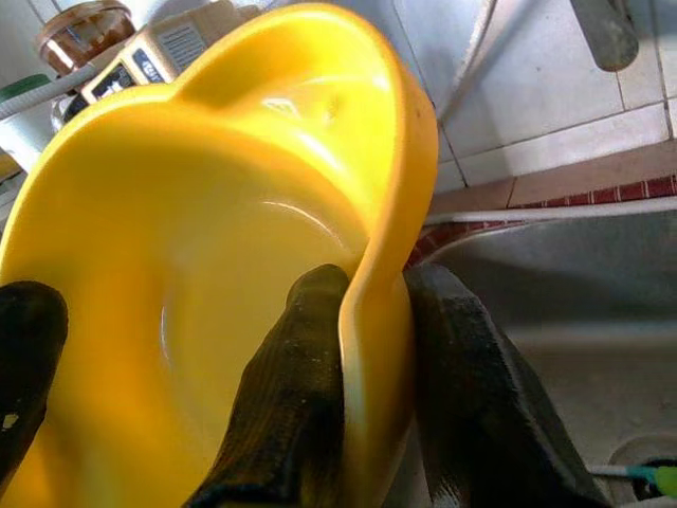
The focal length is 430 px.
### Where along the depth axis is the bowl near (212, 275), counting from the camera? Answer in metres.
0.138 m

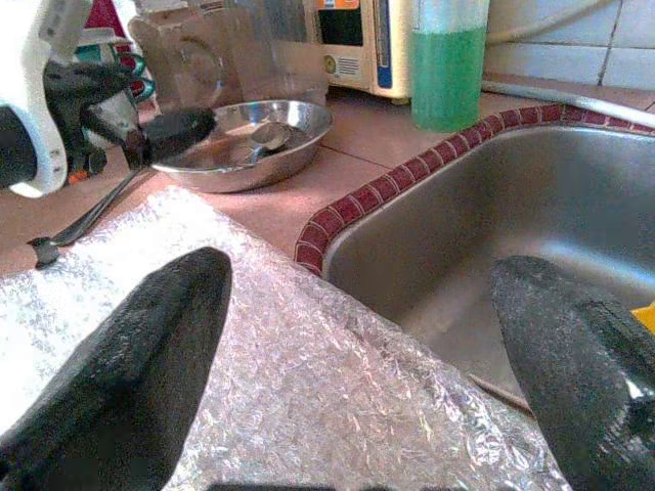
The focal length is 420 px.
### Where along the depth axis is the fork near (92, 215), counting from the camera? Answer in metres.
0.317 m

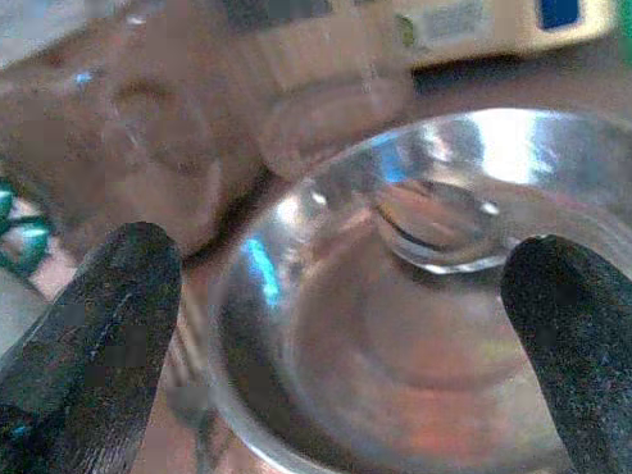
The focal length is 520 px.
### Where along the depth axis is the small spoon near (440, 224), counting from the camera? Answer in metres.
0.197 m

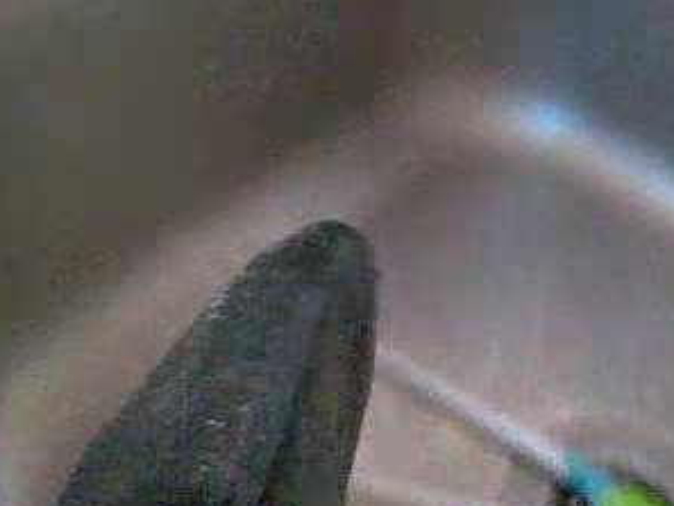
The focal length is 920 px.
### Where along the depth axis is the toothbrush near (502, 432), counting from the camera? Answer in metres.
0.336 m

